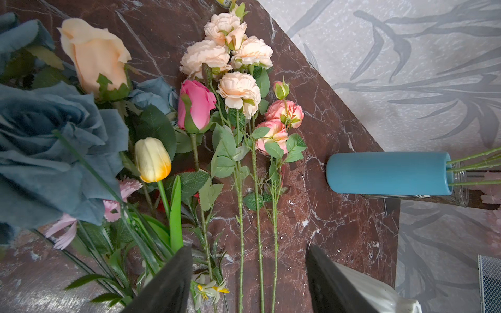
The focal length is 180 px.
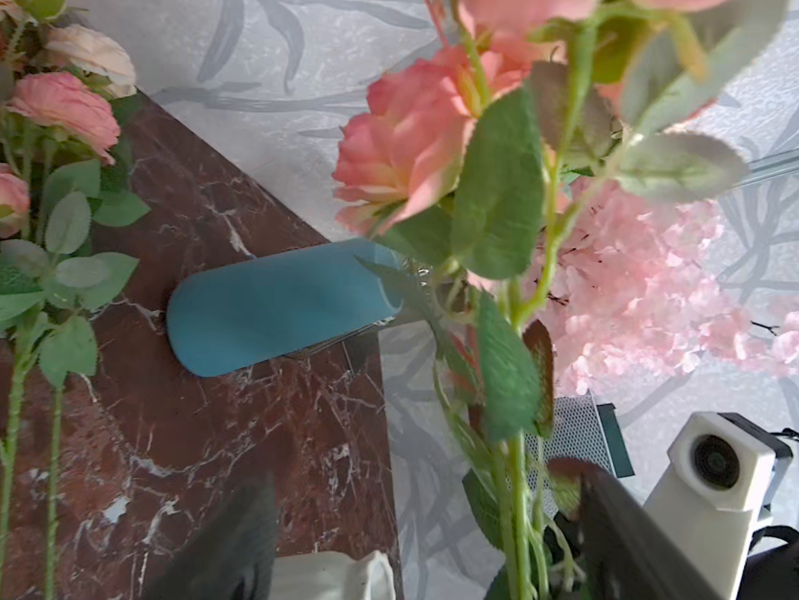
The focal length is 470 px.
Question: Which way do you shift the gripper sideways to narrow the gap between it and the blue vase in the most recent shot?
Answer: left

